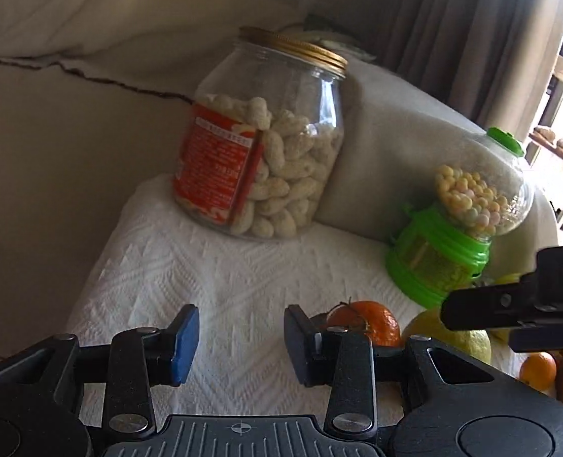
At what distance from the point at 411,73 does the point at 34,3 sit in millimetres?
854

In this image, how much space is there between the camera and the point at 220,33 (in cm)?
75.7

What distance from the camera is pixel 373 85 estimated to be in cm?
31.9

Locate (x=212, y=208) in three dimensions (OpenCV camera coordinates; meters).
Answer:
(-0.048, -0.014, 0.262)

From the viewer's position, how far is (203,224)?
27.3 cm

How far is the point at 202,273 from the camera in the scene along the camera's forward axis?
0.23 meters

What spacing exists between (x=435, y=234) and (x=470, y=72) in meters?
0.38

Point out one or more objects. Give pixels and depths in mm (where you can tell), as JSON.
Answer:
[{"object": "worktop", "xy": [239, 272], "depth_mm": 245}, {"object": "yellow-green pear", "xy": [459, 336]}, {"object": "green candy dispenser", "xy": [462, 222], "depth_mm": 272}]

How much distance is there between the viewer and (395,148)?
30.2 cm

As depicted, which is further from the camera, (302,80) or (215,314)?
(302,80)

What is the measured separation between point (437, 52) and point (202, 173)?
55.6 cm

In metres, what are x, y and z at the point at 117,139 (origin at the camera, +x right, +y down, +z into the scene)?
(-0.230, -0.127, 0.492)

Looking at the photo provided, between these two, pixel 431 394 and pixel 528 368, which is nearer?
pixel 431 394

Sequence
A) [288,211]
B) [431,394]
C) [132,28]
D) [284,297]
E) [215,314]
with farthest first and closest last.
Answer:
[132,28]
[288,211]
[284,297]
[215,314]
[431,394]

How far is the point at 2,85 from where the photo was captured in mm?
516

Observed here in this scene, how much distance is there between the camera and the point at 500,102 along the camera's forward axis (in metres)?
0.48

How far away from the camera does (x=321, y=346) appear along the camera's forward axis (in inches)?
4.20
